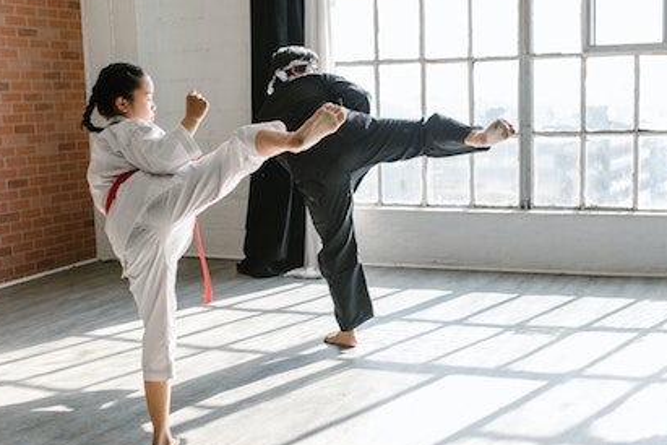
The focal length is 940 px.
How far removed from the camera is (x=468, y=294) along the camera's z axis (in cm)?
536

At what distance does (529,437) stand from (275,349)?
1532mm

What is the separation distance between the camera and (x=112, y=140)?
9.97 ft

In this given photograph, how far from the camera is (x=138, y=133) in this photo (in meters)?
2.99

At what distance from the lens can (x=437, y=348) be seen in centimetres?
432

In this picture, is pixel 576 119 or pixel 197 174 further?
pixel 576 119

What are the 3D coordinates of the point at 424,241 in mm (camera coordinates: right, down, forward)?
(594, 122, 6157)

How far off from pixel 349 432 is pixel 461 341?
48.9 inches

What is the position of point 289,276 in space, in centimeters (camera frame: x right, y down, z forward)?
(-28, 35, 612)

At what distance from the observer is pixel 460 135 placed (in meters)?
3.89

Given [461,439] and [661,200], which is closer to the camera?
[461,439]

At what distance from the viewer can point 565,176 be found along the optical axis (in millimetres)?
5905

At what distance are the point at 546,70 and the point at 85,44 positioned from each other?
3201mm

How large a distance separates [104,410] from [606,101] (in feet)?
11.9

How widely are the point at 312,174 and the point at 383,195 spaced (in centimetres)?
227

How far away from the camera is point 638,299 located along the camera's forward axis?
5099mm

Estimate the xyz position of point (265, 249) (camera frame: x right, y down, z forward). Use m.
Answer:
(-0.44, 0.17, 6.11)

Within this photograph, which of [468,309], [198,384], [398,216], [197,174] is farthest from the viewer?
[398,216]

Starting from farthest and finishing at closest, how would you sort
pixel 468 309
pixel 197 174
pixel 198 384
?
pixel 468 309, pixel 198 384, pixel 197 174

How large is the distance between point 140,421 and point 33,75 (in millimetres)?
3433

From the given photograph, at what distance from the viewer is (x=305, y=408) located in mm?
3579

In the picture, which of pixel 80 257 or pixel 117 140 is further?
pixel 80 257

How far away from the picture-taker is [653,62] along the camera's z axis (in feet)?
18.5
